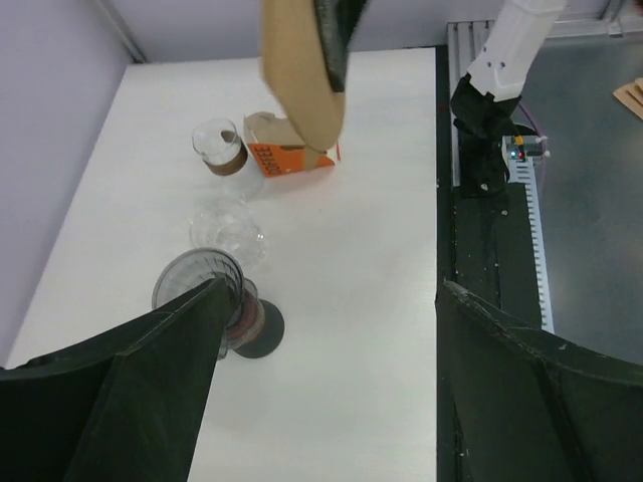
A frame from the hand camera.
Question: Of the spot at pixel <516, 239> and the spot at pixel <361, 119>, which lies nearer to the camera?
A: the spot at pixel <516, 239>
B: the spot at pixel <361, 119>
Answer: A

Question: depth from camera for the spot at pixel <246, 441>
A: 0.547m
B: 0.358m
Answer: A

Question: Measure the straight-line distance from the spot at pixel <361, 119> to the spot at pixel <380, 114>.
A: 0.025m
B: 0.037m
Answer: B

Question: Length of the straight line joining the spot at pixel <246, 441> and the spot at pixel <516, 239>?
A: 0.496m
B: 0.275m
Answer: A

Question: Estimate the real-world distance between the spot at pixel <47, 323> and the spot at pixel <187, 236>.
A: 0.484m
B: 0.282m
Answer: B

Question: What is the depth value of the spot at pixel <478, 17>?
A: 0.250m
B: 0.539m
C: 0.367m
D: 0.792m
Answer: D

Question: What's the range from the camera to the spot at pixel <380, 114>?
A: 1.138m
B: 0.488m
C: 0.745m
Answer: C

